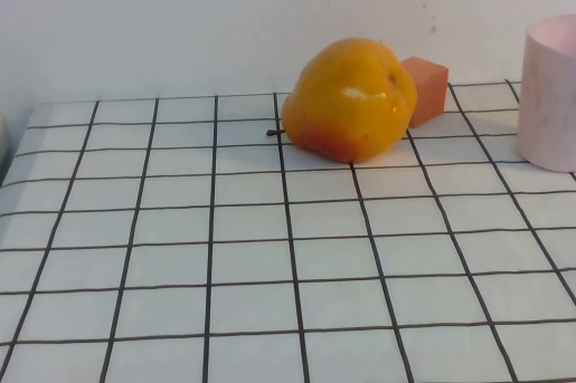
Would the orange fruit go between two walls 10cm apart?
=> yep
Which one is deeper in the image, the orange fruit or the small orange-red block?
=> the small orange-red block
